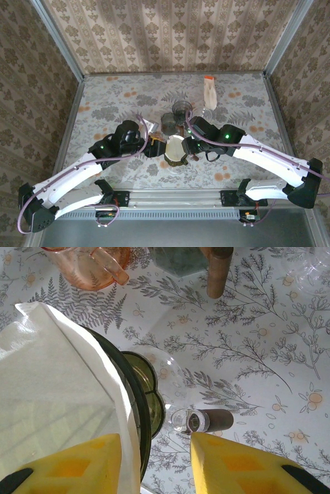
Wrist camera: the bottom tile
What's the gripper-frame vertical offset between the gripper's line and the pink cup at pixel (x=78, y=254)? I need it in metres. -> Jog 0.076 m up.
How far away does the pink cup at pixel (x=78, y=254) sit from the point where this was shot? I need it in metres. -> About 0.230 m.
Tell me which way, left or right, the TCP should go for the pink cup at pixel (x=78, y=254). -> Should be left.
